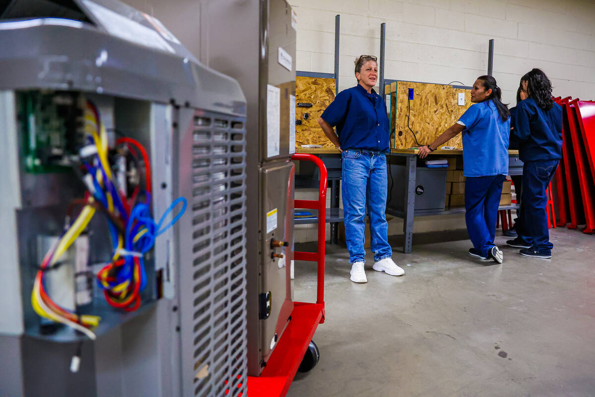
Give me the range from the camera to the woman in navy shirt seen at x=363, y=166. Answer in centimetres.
~393 cm
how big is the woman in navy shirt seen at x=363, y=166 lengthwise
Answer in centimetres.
~157 cm
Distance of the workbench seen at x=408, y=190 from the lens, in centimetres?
~473 cm
